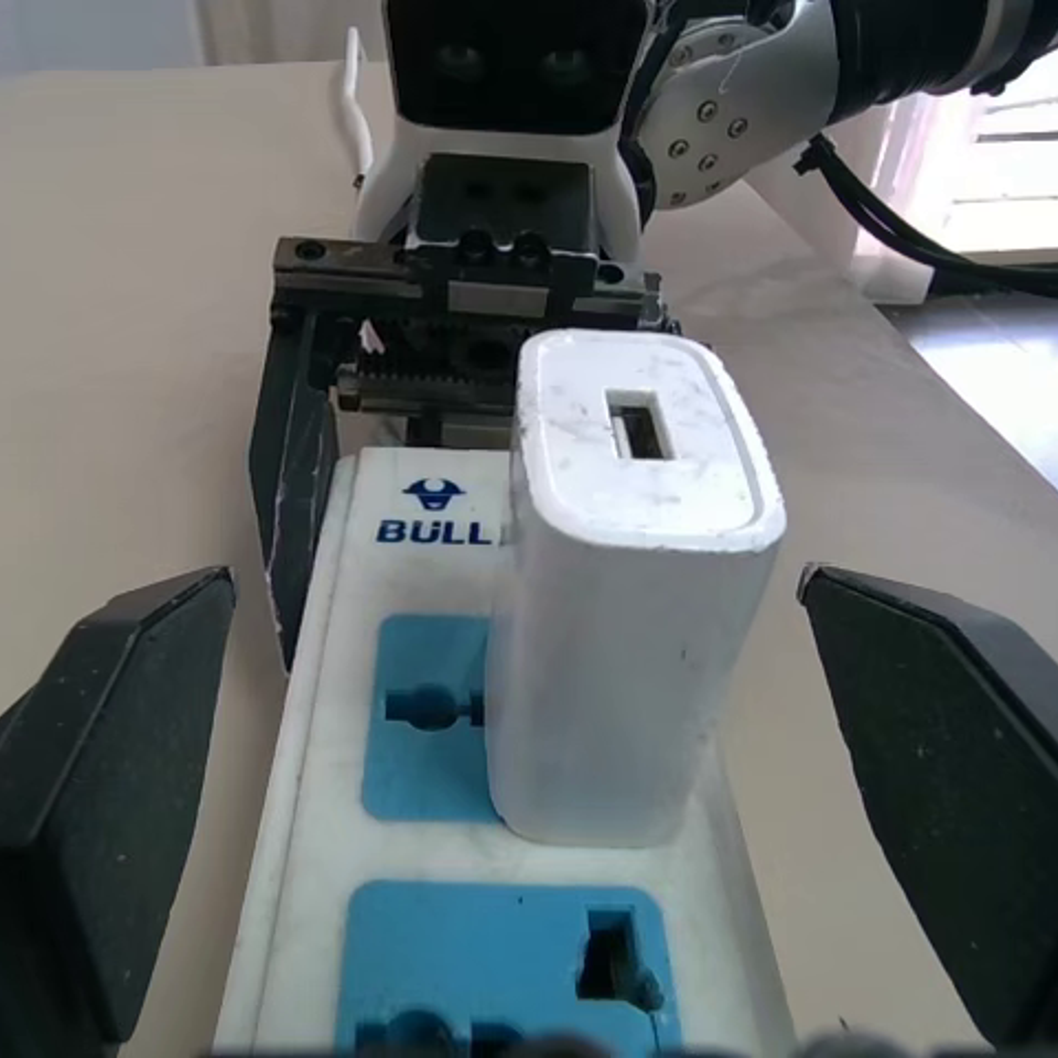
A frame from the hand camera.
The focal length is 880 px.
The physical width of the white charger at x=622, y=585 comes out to 2.4 centimeters.
